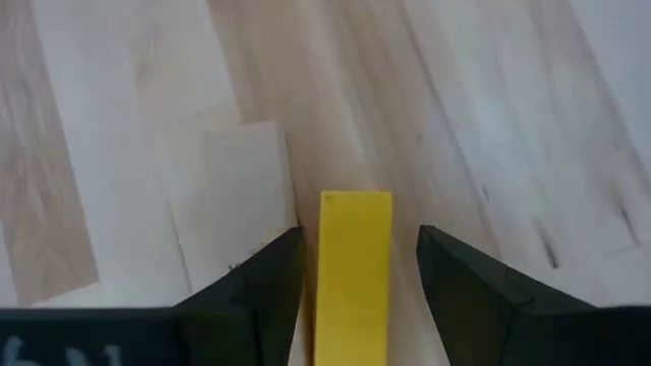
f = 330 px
- lateral and vertical TCP move to the yellow bar block near <355, 275>: 1 millimetre to the left / 14 millimetres down
